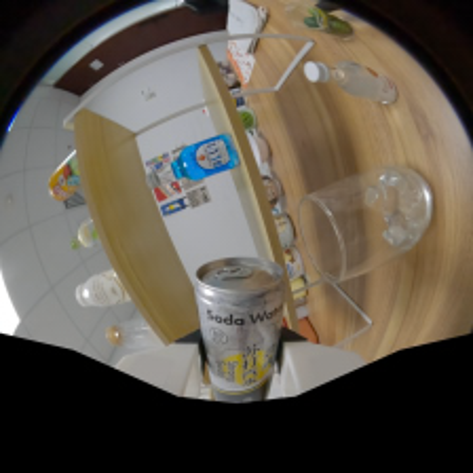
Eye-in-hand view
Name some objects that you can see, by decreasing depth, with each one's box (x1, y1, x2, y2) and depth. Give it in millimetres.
- clear acrylic stand: [294, 266, 372, 348]; 397 mm
- clear plastic bottle: [106, 319, 158, 348]; 228 mm
- white bottle: [76, 270, 131, 306]; 193 mm
- clear plastic bottle: [72, 217, 99, 249]; 175 mm
- blue bottle: [171, 135, 239, 179]; 161 mm
- clear glass jar: [298, 167, 433, 283]; 82 mm

